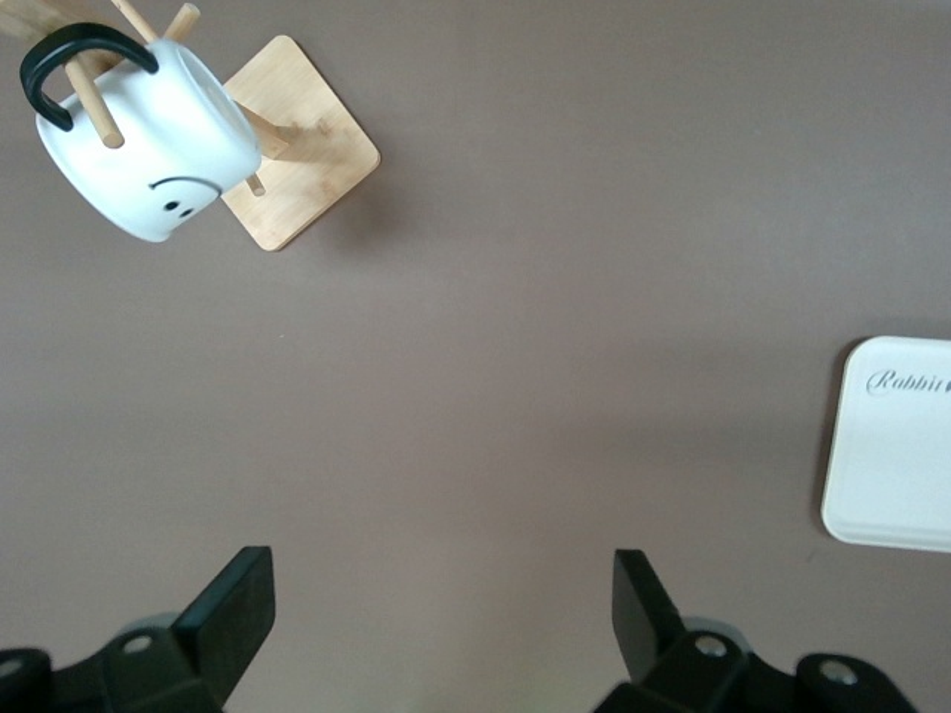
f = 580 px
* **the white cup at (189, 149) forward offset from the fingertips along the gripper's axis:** 0.179 m
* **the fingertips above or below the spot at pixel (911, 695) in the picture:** above
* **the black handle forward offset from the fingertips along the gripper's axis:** 0.140 m
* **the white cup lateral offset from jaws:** 0.157 m left
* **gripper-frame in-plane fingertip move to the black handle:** 0.201 m left; 0.208 m up
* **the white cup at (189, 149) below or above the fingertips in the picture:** above
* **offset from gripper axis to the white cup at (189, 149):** 0.157 m left; 0.170 m up
